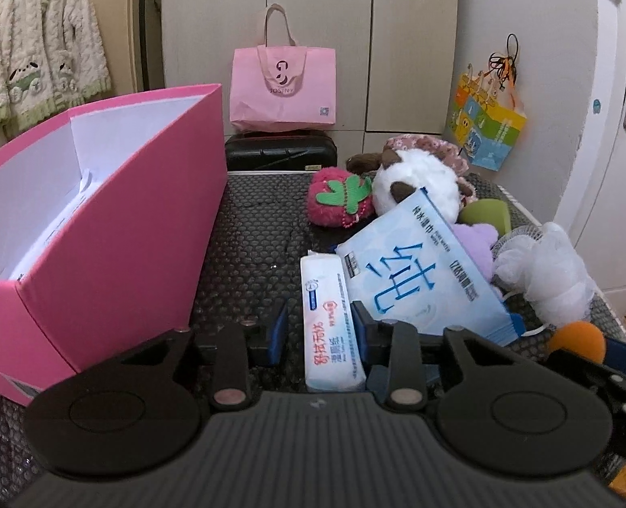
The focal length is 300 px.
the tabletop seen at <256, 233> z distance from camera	10 in.
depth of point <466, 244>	7 in.
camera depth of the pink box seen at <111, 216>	3 in.
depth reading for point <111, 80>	32 in.
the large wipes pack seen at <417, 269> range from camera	6 in.
